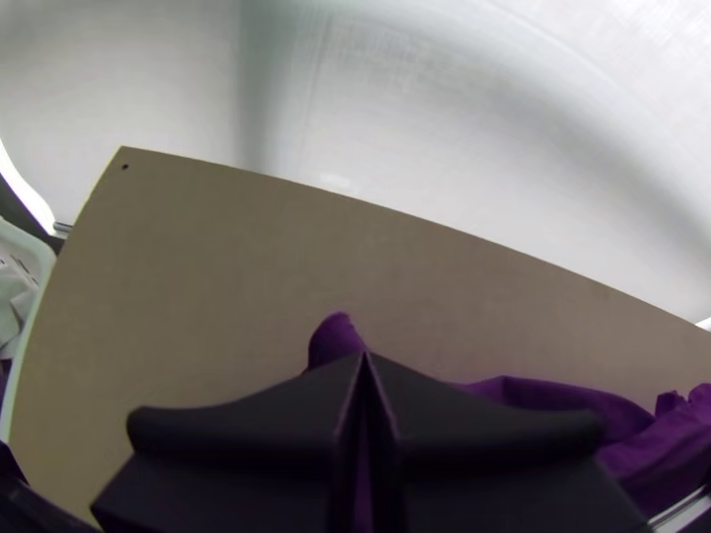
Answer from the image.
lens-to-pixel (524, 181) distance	0.356 m.
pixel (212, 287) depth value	0.254 m.
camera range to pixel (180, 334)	0.232 m.
